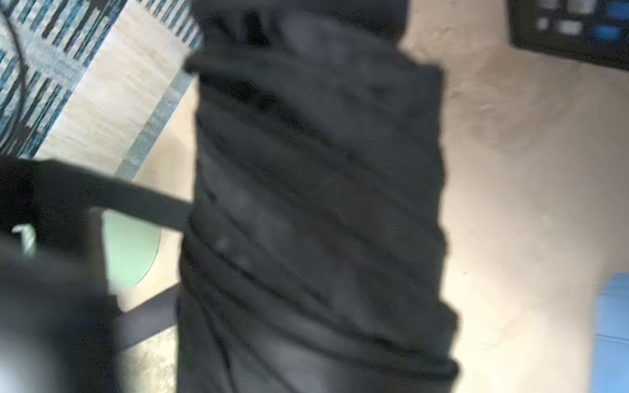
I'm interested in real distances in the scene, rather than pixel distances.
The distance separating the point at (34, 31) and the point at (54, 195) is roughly 0.462 meters.
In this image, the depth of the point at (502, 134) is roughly 0.303 meters.
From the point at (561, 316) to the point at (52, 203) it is 0.279 meters.
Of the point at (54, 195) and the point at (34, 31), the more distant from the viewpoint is the point at (34, 31).
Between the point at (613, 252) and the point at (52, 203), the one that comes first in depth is the point at (52, 203).
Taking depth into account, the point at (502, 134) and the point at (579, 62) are 0.066 meters apart.
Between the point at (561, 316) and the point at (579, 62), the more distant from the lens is the point at (579, 62).
